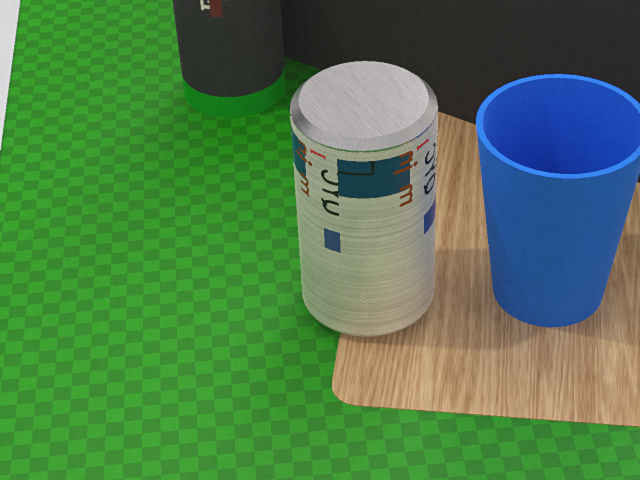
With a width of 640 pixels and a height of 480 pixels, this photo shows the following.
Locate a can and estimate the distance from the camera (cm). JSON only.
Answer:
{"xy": [366, 196], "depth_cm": 62.1}

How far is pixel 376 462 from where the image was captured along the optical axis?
62.8 centimetres

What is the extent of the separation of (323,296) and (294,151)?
0.078m

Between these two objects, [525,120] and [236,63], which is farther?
[236,63]

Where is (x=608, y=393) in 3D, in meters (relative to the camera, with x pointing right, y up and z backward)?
(0.134, -0.071, -0.652)

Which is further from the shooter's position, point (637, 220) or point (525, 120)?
point (637, 220)

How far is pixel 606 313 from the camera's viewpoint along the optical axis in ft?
2.268

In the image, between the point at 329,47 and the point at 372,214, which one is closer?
the point at 372,214

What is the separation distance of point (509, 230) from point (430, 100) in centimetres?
7.3

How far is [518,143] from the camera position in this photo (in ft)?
2.235

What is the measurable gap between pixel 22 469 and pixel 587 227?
0.277 m

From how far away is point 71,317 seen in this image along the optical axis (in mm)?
705

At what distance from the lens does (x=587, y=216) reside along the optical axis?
2.060 feet

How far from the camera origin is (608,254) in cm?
66.0

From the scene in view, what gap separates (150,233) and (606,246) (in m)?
0.244

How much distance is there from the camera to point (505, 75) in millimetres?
776

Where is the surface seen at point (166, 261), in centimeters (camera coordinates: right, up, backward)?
(-8.0, -1.1, -73.4)

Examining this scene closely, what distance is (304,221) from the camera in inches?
25.73
